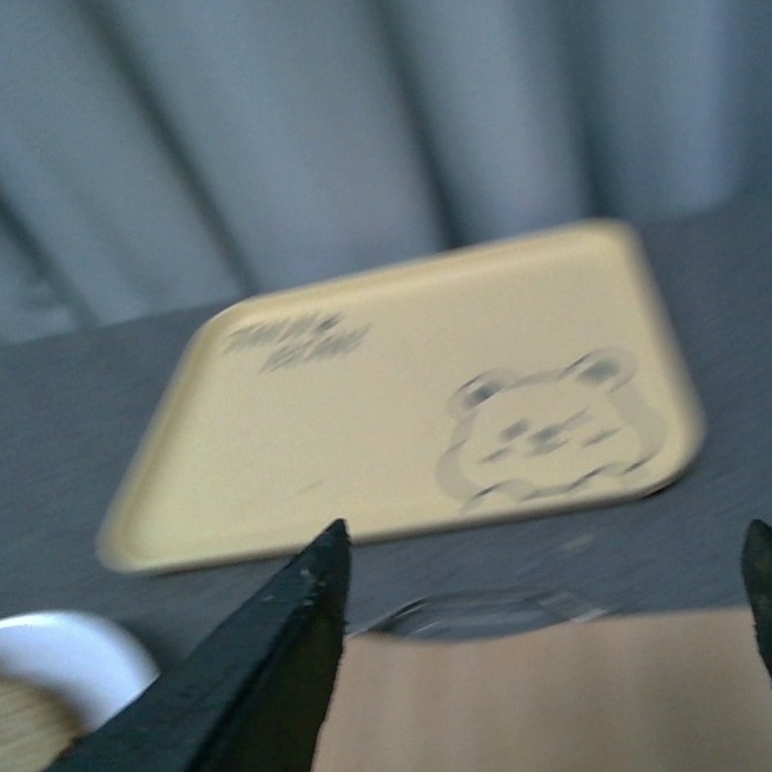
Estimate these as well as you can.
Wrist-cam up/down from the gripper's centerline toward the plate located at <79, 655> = Down.
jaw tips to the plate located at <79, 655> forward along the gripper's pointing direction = 11.5 centimetres.
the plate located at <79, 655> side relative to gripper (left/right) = Left.
